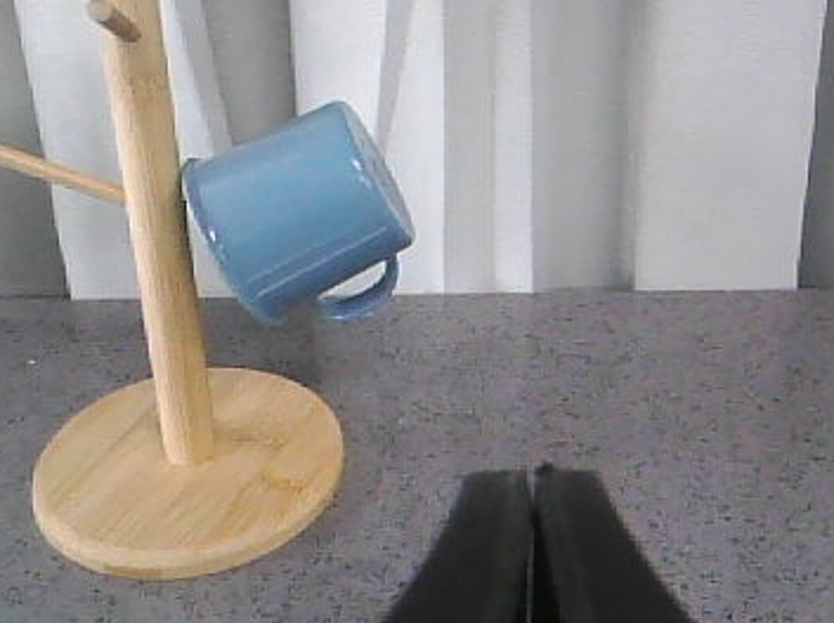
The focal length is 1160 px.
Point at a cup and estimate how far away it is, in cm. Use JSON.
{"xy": [301, 208], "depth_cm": 44.4}
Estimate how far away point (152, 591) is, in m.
0.464
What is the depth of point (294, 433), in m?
0.537
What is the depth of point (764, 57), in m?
0.602
